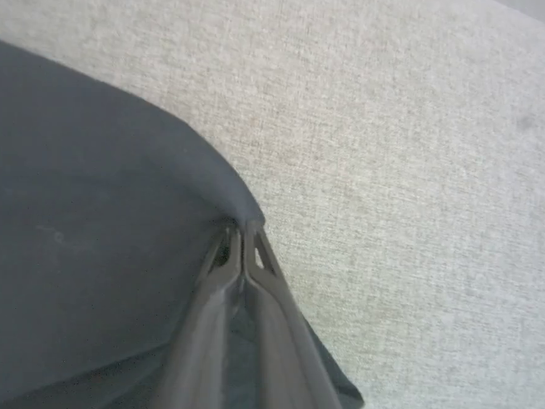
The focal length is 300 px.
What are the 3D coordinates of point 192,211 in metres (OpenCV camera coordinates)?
(-0.029, 0.003, 0.110)

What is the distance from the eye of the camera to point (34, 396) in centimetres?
8.9

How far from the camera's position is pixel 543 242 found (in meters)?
0.169

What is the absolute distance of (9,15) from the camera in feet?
0.323

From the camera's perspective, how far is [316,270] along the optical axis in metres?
0.126

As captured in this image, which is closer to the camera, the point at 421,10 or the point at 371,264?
the point at 371,264

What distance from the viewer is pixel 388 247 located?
138 mm

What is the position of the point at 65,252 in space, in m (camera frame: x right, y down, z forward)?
(-0.072, 0.017, 0.097)

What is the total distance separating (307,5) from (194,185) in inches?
4.01

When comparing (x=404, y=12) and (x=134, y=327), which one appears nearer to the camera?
(x=134, y=327)

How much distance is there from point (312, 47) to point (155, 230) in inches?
4.13

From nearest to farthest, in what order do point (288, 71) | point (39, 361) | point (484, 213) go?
1. point (39, 361)
2. point (288, 71)
3. point (484, 213)

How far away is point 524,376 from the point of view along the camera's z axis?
160mm

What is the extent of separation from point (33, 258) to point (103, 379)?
0.048 m

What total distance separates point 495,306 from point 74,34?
219mm

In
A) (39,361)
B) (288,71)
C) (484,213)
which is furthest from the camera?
(484,213)

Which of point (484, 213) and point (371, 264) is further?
point (484, 213)

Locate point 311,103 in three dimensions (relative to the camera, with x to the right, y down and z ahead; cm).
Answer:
(1.6, -4.4, 13.4)

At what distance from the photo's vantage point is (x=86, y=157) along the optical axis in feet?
0.326

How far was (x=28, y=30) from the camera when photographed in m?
0.100

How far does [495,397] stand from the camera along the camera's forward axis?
0.153m

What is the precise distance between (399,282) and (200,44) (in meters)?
0.131

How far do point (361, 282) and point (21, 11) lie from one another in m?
0.173
